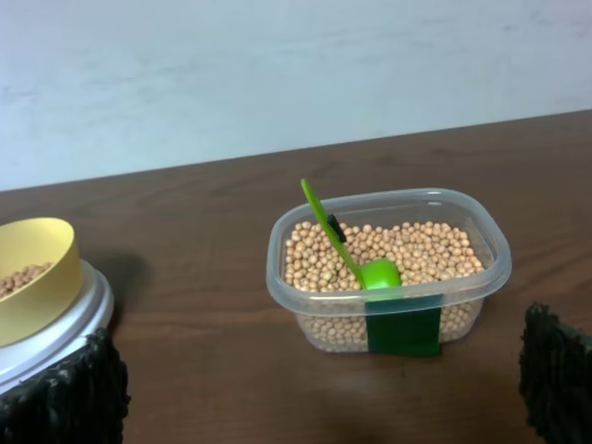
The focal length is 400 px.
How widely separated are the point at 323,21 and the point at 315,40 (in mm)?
25

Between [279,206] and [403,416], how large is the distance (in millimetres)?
284

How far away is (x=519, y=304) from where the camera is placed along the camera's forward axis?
0.30 metres

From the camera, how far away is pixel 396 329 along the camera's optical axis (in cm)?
25.1

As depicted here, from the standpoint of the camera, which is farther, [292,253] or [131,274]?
[131,274]

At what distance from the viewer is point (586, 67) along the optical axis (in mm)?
535

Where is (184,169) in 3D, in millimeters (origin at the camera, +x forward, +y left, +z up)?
(614, 169, 80)

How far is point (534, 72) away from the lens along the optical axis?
541mm

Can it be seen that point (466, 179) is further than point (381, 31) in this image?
No

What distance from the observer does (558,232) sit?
1.176ft

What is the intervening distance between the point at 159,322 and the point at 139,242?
0.14 meters

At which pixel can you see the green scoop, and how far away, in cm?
(379, 276), 27.1 cm

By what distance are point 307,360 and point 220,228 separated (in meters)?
0.21

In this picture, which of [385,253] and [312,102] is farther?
[312,102]

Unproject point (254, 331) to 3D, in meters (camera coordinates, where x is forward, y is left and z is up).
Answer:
(0.320, 0.033, -0.087)

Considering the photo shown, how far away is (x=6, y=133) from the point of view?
0.60 metres

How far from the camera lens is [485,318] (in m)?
0.29

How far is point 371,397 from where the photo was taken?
10.09 inches
